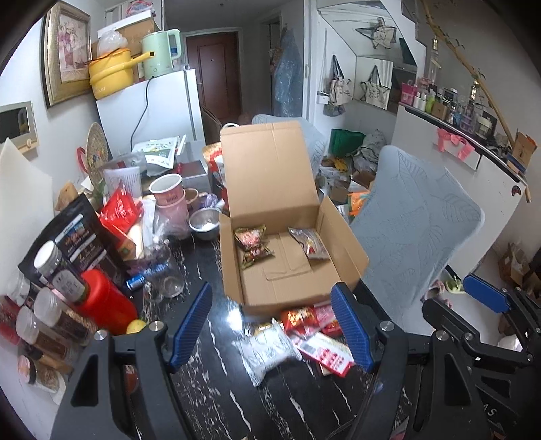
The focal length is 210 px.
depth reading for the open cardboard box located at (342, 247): 44 cm.
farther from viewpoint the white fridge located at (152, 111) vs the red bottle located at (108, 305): The white fridge.
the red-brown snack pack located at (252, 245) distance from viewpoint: 48 cm.
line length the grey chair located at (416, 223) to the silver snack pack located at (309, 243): 40 cm.
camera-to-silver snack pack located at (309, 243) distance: 48 cm.
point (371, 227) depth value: 70 cm.
